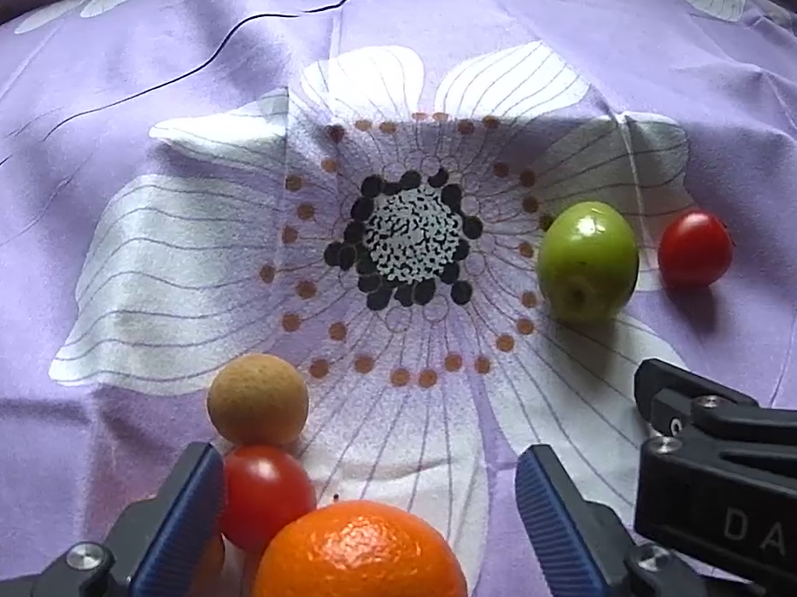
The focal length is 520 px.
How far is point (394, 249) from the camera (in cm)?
16.8
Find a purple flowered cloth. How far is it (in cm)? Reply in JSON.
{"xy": [145, 186], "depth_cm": 16.5}
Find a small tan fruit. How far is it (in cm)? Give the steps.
Pixel: (259, 395)
Endpoints: (207, 397), (307, 401)
Size in pixels = sqrt((307 - 207)^2 + (401 - 397)^2) = 100 px
Physical size: about 2.7 cm
Depth = focal length * physical size / size in pixels = 520 * 2.7 / 100 = 14.0 cm
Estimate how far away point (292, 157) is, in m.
0.170
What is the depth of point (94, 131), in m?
0.206
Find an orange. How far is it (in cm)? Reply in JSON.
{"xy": [359, 591], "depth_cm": 8.6}
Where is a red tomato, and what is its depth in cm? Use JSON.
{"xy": [696, 244], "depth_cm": 15.8}
